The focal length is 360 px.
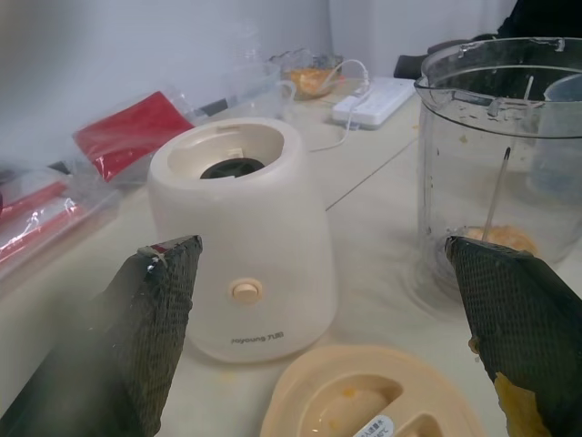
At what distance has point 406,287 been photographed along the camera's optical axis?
31.8cm

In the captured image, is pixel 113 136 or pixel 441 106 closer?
pixel 441 106

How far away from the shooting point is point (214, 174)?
242 mm

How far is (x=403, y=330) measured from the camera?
0.925ft

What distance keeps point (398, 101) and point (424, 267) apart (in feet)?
1.23

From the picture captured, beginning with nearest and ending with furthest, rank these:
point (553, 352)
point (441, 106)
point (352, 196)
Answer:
point (553, 352) < point (441, 106) < point (352, 196)

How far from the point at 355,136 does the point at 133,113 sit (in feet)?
1.09

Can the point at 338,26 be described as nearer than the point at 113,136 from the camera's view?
No

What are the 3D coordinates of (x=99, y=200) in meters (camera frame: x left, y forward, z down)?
(0.243, 0.450, -0.025)

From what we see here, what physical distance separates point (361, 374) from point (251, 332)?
0.260 feet

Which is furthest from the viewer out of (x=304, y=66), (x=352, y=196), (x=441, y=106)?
(x=304, y=66)

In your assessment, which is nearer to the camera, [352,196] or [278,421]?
[278,421]

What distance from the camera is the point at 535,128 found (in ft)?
0.59

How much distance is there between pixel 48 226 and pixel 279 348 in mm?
308

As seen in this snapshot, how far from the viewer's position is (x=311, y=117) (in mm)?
643

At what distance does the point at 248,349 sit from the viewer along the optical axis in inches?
10.26

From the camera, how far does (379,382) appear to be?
232mm

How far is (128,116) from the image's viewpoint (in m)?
0.51

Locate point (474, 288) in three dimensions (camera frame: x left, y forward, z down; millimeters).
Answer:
(-44, 86, 16)

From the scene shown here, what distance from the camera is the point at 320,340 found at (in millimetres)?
281

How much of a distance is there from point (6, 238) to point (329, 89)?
0.56m

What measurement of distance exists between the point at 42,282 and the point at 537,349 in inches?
17.80

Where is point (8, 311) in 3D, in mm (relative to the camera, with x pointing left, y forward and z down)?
(284, 355, 91)
